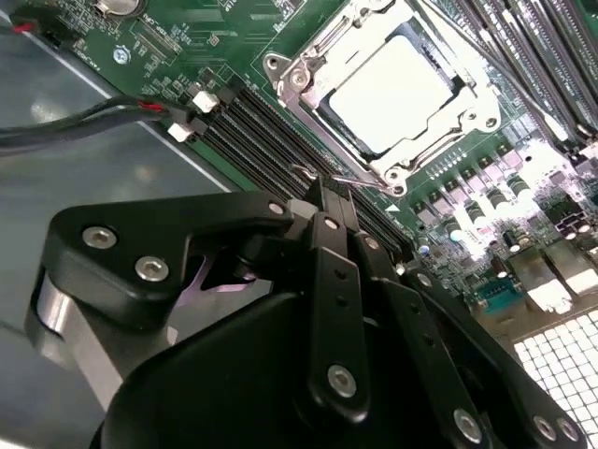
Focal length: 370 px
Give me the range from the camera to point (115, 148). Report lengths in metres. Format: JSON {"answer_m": 0.16}
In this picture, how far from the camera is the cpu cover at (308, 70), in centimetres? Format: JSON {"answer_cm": 16}
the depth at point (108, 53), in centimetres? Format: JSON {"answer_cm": 17}
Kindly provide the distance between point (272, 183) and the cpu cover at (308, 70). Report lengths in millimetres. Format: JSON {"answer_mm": 64}
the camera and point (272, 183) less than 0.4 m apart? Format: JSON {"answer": true}
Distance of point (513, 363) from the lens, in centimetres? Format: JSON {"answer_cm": 9}
